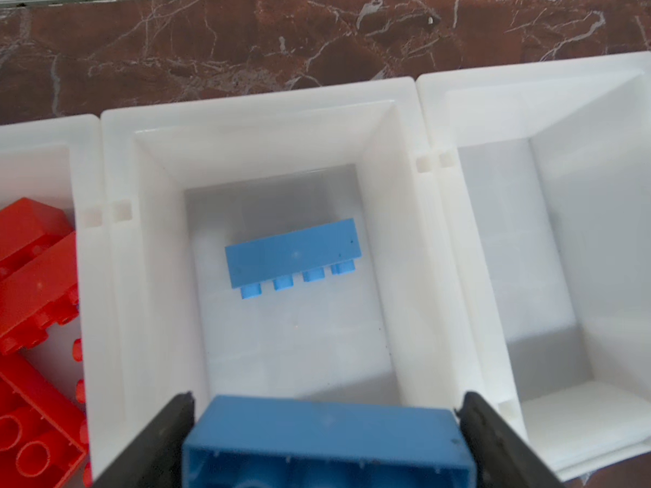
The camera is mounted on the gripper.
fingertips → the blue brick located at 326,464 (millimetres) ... 21
